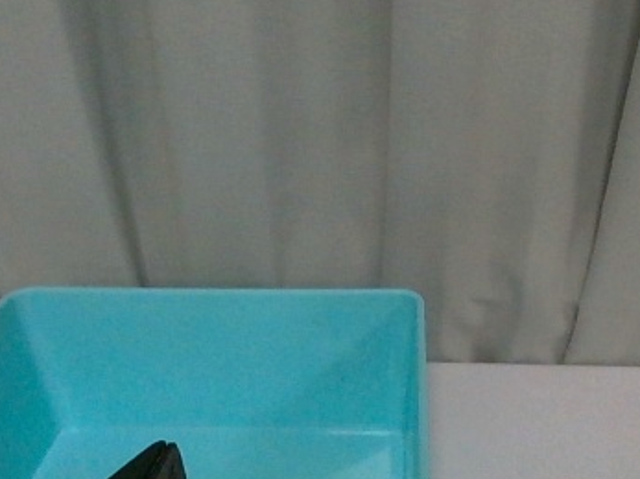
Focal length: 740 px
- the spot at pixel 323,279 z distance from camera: 495 millimeters
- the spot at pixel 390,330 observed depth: 426 millimeters
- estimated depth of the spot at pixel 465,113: 415 millimeters
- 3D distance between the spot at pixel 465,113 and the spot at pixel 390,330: 132 millimeters
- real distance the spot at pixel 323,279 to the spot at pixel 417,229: 76 millimeters
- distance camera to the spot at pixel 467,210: 449 millimeters
